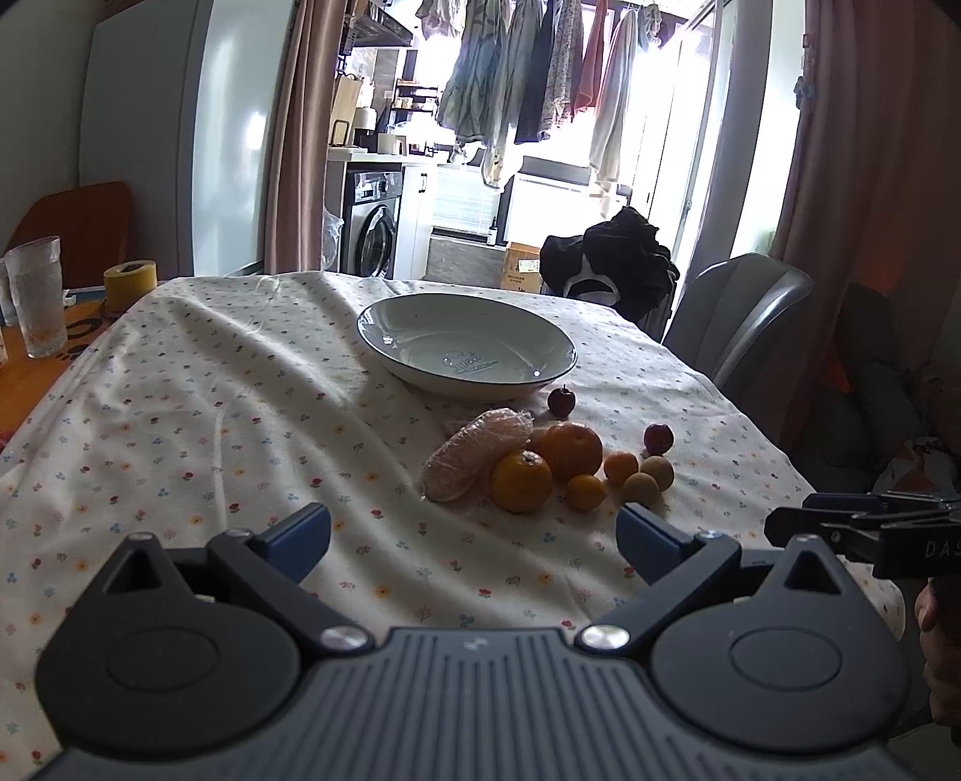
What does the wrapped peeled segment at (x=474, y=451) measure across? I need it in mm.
around 31 millimetres
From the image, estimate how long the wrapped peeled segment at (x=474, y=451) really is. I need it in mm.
around 81 millimetres
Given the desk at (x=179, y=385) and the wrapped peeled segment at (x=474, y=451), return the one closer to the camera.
the wrapped peeled segment
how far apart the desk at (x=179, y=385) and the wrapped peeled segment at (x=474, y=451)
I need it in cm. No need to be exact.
around 26 centimetres
